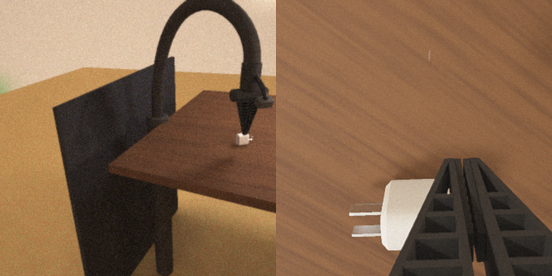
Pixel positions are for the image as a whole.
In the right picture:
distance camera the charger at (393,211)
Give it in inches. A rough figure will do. 7
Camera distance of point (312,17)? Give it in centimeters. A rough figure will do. 16
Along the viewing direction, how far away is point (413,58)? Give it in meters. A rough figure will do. 0.17
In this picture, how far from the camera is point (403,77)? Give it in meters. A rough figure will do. 0.17
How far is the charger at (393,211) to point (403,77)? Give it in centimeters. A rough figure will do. 6
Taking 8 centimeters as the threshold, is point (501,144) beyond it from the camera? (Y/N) Y
